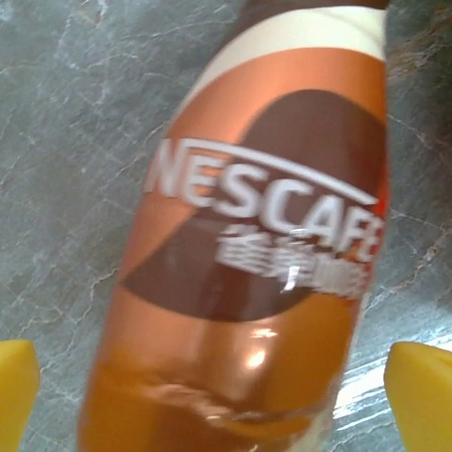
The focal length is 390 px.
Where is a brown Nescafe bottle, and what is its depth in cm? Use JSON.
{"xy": [244, 278], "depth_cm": 6.8}
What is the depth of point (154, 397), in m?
0.069
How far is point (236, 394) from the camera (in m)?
0.068
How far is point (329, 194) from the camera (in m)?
0.069
